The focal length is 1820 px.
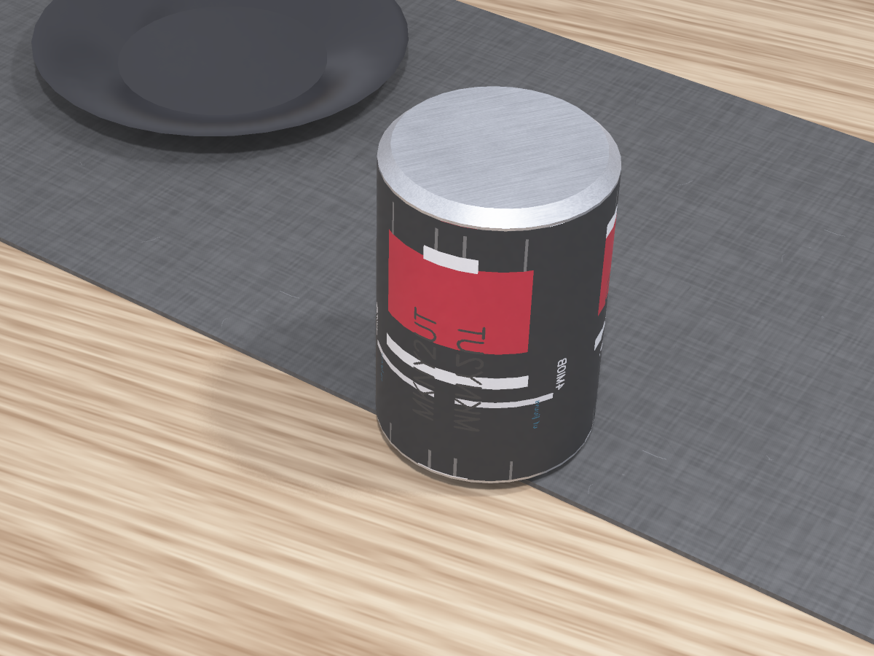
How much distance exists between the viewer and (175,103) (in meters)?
0.755

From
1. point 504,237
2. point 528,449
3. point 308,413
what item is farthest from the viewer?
point 308,413

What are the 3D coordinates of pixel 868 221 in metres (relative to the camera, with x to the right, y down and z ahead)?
(0.169, -0.041, 0.709)

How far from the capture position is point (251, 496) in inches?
23.14

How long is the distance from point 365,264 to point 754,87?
213 millimetres

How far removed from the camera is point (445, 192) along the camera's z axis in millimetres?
528

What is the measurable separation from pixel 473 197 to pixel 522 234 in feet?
0.059

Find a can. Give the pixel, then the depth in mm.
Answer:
(492, 280), 534 mm

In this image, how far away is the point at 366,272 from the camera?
67.7cm

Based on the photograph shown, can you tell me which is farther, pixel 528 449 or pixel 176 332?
pixel 176 332

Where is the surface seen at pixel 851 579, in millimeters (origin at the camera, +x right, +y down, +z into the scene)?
(128, 78, 563)

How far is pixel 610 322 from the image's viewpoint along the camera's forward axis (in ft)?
2.157

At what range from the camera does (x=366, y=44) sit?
0.780 m

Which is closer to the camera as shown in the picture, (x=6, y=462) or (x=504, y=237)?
(x=504, y=237)

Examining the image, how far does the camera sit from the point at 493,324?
0.544 metres

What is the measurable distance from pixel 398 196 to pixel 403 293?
0.112 ft

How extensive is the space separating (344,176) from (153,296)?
10.3cm

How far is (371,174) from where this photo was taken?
726mm
